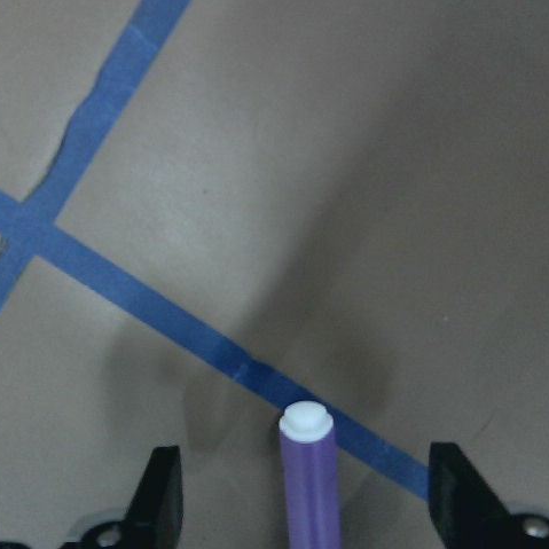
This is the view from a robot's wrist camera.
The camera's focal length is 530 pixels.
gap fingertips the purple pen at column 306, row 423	0.8in
